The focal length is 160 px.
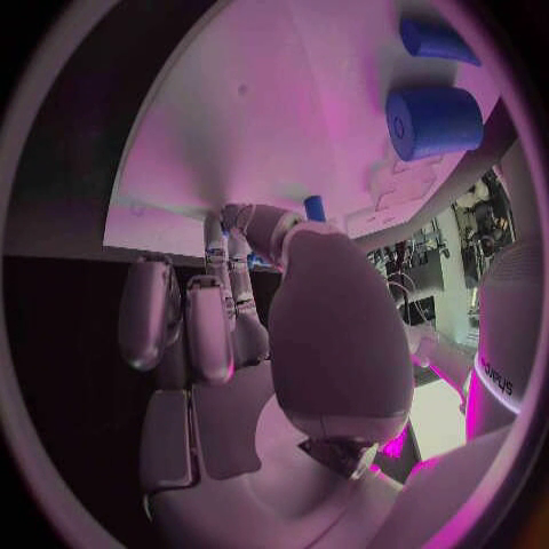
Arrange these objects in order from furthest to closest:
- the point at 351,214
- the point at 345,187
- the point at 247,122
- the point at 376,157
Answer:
the point at 351,214, the point at 345,187, the point at 376,157, the point at 247,122

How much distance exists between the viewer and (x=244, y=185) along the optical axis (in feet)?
0.338

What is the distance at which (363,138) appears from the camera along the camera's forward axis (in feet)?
0.259

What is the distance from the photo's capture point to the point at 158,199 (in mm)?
84

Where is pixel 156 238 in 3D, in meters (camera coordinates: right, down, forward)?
(-0.134, -0.034, 0.148)

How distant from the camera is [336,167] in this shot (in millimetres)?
105

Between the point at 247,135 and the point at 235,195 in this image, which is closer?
the point at 247,135

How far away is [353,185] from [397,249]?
0.864 metres

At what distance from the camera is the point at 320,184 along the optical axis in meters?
0.122

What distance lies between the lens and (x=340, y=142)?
0.269 feet

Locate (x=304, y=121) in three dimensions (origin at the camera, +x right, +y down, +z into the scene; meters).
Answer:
(0.019, -0.067, 0.068)

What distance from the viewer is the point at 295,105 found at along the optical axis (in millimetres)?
59

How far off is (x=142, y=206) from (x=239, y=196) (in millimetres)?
85

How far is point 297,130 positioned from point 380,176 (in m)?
0.094

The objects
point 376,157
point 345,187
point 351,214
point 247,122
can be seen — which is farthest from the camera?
point 351,214

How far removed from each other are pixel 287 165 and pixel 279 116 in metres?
0.034

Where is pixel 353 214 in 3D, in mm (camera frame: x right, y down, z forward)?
(118, -69, 195)

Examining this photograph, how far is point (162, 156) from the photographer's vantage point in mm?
60

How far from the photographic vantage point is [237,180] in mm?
96

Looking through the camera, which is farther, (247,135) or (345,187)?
(345,187)

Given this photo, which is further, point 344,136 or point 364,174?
point 364,174

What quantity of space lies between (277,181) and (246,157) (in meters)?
0.033

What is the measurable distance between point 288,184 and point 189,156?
0.075m
